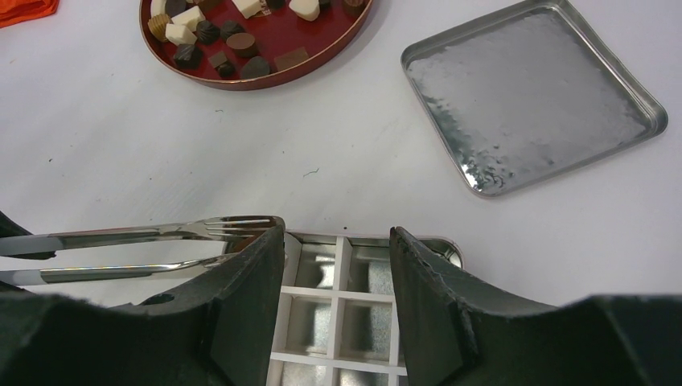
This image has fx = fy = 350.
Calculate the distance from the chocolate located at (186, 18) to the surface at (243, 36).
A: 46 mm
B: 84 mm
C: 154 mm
B: 84 mm
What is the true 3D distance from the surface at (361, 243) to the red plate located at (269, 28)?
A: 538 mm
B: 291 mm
B: 291 mm
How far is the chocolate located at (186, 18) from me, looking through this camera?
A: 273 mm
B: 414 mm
B: 414 mm
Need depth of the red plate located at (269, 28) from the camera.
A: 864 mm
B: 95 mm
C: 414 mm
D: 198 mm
C: 414 mm
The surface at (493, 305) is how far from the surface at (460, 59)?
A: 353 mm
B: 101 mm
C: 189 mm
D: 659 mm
A: 353 mm
